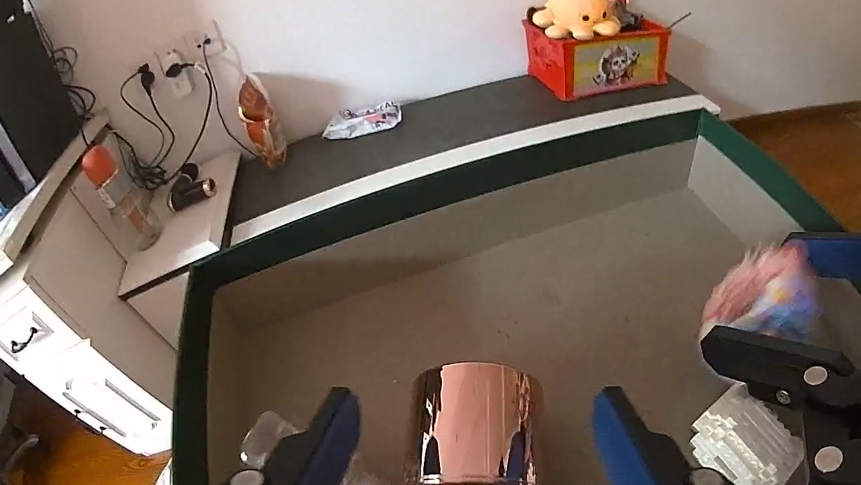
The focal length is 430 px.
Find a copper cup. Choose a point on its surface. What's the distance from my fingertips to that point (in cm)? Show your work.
Where the fingertips would meet: pixel (471, 394), depth ≈ 13.1 cm
Copper cup: pixel (473, 460), depth ≈ 11.4 cm
Forward = object depth - fingertip depth = 11.4 - 13.1 = -1.7 cm
Right of the fingertips ≈ 0.0 cm
Down from the fingertips ≈ 1.6 cm
Straight-line distance = sqrt(forward^2 + right^2 + down^2) = sqrt((-1.7)^2 + 0.0^2 + 1.6^2) = 2.3 cm
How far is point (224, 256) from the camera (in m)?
0.171
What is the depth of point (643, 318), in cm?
18.7
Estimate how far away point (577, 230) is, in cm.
22.5
